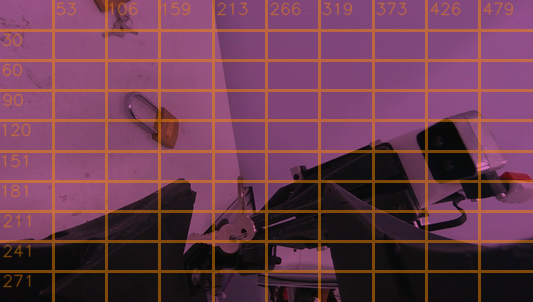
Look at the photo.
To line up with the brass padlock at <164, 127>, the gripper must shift left.
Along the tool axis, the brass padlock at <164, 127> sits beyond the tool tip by 234 mm.
